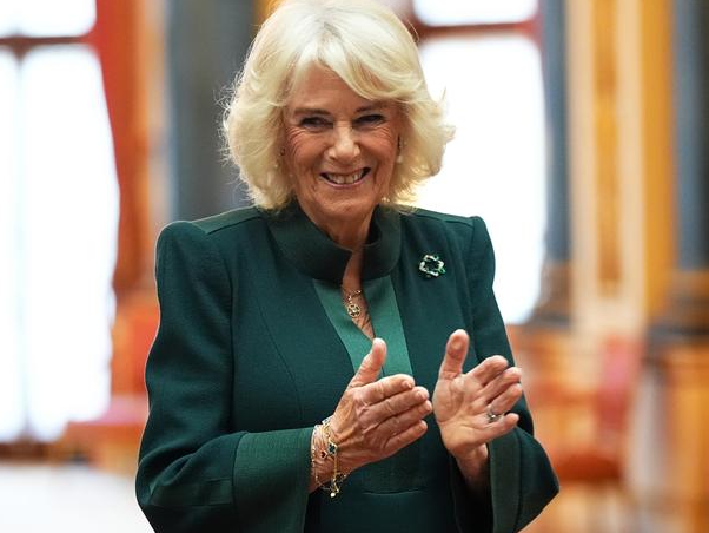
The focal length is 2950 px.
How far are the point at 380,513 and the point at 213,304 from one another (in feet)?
1.44

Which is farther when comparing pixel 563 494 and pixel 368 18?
pixel 563 494

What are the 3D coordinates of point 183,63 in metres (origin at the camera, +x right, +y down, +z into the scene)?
(-1.19, -1.41, 20.41)

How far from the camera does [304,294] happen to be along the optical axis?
16.4 feet

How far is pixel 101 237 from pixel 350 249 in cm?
2225

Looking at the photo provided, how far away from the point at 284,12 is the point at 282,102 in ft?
0.62

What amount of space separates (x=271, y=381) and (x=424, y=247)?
64cm

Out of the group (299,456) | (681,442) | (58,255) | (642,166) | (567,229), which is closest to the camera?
(299,456)

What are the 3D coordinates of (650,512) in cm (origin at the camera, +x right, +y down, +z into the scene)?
(144, 120, 1437)

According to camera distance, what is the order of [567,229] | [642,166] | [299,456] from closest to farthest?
1. [299,456]
2. [642,166]
3. [567,229]

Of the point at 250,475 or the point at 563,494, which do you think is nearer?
the point at 250,475

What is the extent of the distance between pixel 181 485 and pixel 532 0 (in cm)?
2071

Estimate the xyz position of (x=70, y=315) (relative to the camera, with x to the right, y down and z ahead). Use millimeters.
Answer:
(-2600, 447, 26972)

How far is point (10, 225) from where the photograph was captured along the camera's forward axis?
2739cm

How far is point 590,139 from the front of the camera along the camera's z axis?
1879 cm

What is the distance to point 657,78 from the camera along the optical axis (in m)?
16.8

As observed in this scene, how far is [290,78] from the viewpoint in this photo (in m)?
4.87

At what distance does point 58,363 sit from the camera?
27.0 m

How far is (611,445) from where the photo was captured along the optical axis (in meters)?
14.8

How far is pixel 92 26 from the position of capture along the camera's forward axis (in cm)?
2599

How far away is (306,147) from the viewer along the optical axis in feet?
15.9

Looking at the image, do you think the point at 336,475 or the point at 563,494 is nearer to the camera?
the point at 336,475

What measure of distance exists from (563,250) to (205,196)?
2.60 m
